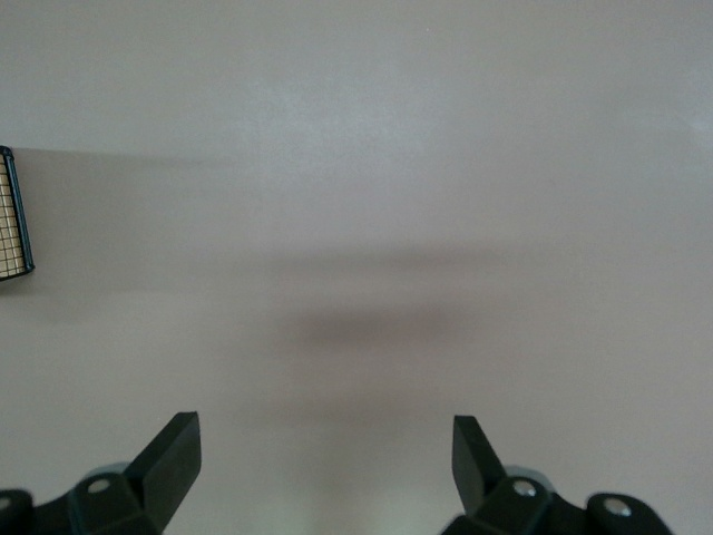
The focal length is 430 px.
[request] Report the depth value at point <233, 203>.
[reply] Roughly 0.541 metres.
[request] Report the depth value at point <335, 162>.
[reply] Roughly 0.534 metres.
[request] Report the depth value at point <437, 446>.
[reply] Roughly 0.612 metres.
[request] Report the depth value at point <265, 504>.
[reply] Roughly 0.625 metres.
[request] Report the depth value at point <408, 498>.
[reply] Roughly 0.627 metres.
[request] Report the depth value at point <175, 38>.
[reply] Roughly 0.503 metres.
